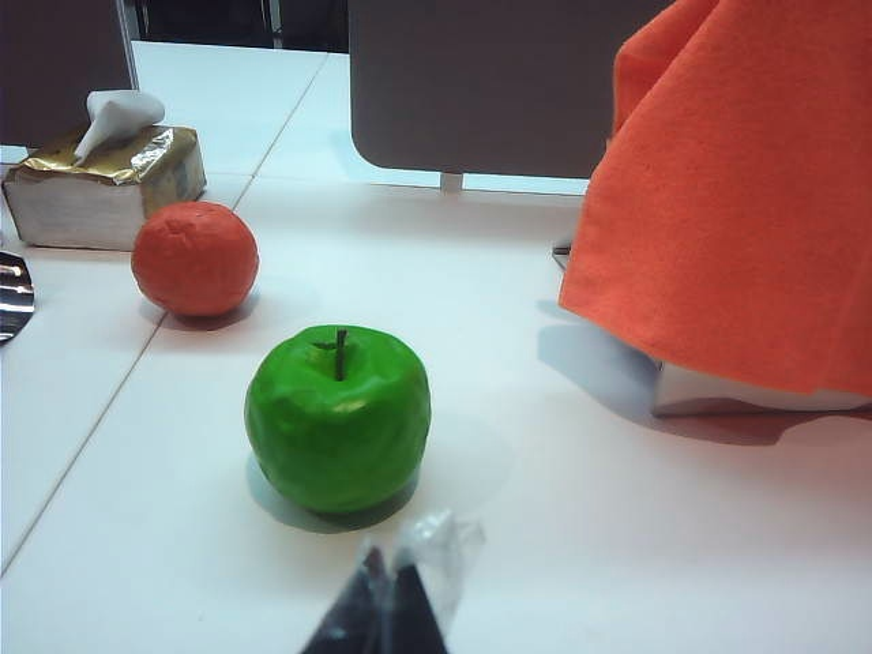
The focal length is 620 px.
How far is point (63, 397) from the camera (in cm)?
33.2
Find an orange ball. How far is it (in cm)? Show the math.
Position in the image: (195, 251)
Edges: (194, 202), (194, 315)
Span in the image = 315 - 202 = 113 px
Real span: about 6.9 cm
Depth = focal length * real span / span in the image = 620 * 6.9 / 113 = 37.9 cm
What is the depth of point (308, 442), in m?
0.239
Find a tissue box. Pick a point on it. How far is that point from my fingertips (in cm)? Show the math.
Where the fingertips would meet: pixel (387, 576), depth: about 9.5 cm
Tissue box: pixel (96, 203), depth: about 45.3 cm
Forward = object depth - fingertip depth = 45.3 - 9.5 = 35.8 cm
Right of the fingertips: about -24.7 cm
Down from the fingertips: about -12.9 cm
Straight-line distance = sqrt(forward^2 + right^2 + down^2) = sqrt(35.8^2 + (-24.7)^2 + (-12.9)^2) = 45.4 cm
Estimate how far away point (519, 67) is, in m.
0.571
